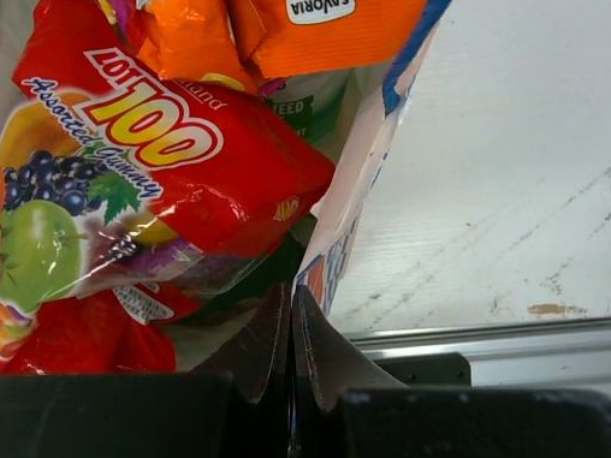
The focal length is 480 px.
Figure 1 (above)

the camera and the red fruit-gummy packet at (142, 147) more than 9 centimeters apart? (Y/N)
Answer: Y
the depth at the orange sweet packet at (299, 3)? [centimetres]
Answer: 14
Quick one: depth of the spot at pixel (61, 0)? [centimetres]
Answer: 18
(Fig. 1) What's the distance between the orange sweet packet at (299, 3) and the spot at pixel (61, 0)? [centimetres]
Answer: 11
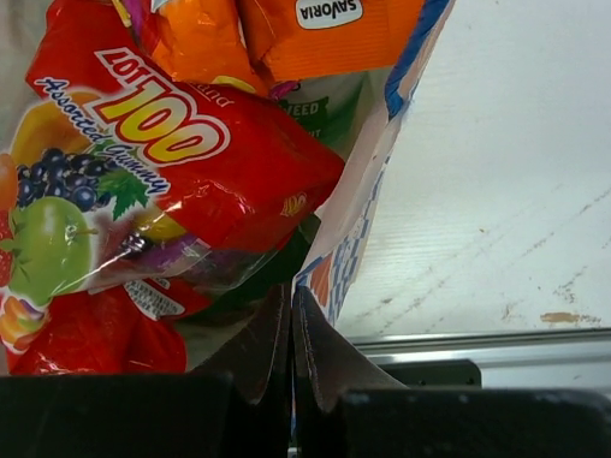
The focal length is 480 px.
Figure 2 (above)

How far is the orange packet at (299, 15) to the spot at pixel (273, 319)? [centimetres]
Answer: 9
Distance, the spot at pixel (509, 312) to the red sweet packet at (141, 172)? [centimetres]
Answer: 35
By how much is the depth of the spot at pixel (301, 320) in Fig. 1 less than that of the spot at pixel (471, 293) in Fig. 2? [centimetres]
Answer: 29
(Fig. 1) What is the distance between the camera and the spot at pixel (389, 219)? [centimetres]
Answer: 40
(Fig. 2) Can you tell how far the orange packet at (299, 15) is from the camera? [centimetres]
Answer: 14
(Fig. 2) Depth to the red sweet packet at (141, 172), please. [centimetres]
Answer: 15
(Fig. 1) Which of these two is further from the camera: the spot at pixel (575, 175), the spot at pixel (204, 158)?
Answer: spot at pixel (575, 175)
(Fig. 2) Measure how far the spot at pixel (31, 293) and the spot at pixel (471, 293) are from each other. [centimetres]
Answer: 35
